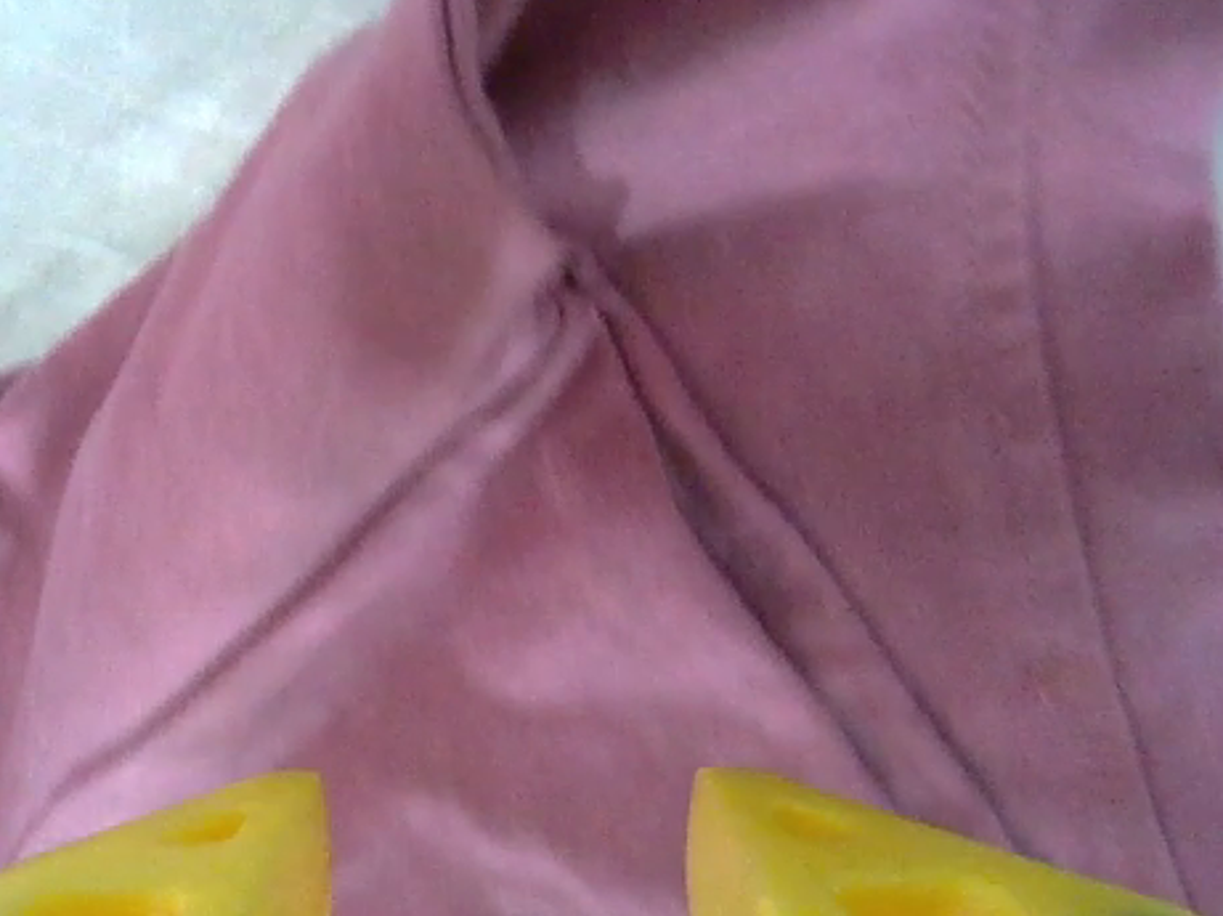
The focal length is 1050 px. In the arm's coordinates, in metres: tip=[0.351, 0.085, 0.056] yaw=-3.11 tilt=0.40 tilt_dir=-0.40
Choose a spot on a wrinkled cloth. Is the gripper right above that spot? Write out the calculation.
Wrinkled cloth: pixel (688, 359)
Going straight down, the gripper lands at: (633, 607)
Error right in the picture ≈ 0.006 m
Error up in the picture ≈ 0.033 m
Picture right, in the arm's axes = (cos(yaw), sin(yaw)) = (cos(-3.11), sin(-3.11)) = (-1.000, -0.032)
Picture up, in the arm's axes = (-sin(yaw), cos(yaw)) = (0.032, -1.000)
Move = error right × picture right + error up × picture up = 0.006 × (-1.000, -0.032) + 0.033 × (0.032, -1.000) = (-0.005, -0.033) m
Target = tip + move = (0.351, 0.085) + (-0.005, -0.033) = (0.346, 0.052) m
Distance to move = √((-0.005)² + (-0.033)²) = 0.033 m
Lined up (within 0.02 m)? 0.033 ≥ 0.02, so no
